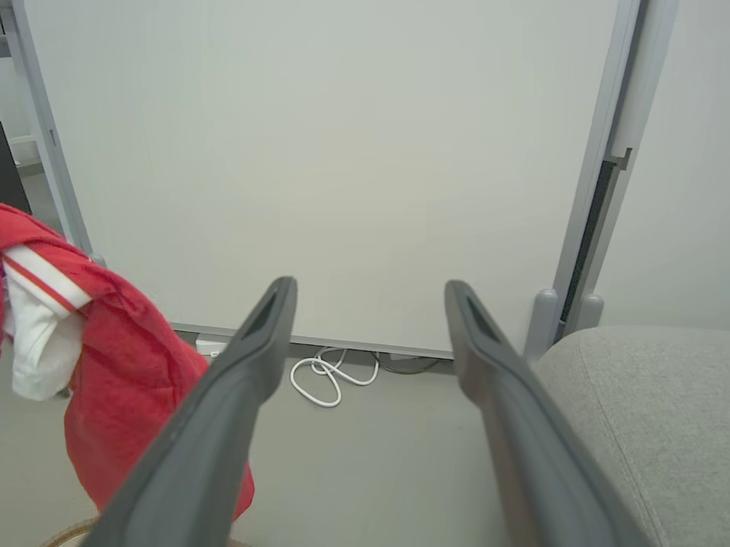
1. How far into the scene is the point at (649, 33), counting from the camera?
Approx. 49.1 cm.
2. Identify the one closer to the camera: the grey seat @ (711, 425) or the point at (393, 166).
The grey seat @ (711, 425).
3. What depth would a depth sensor at the camera report for the point at (636, 271)?
Approx. 64.3 cm.
4. depth from camera for the point at (408, 446)
Approx. 67.7 cm.
5. what's the real distance the grey seat @ (711, 425) to the point at (636, 271)
Approx. 45.3 cm.
6. Find the depth of the point at (477, 245).
Approx. 67.4 cm.
7. Is the point at (449, 205) nearer than 40 cm to the camera or not?
No.
8. I want to know how far the point at (449, 205) is from the point at (464, 438).
Approx. 43.2 cm.
